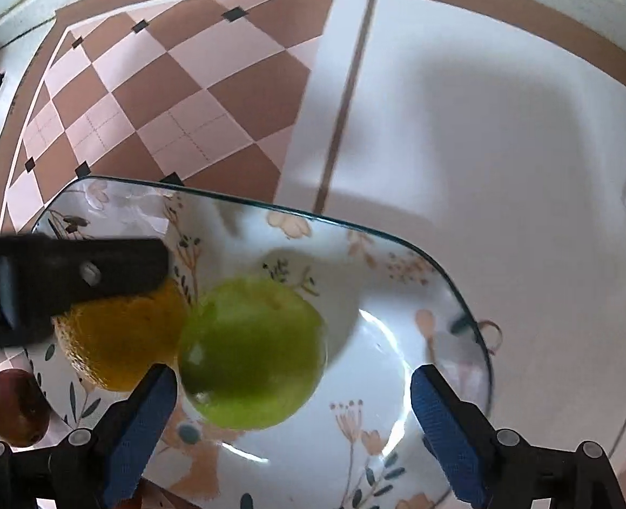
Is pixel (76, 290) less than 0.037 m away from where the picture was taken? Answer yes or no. No.
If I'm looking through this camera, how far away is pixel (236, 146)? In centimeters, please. Depth: 16.4 cm.
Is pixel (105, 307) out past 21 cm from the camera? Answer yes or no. No.
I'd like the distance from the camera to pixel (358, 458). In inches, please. I'd estimate 5.5 in.
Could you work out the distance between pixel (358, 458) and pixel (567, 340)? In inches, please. 4.8 in
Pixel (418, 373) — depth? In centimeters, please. It's about 10.5 cm away.
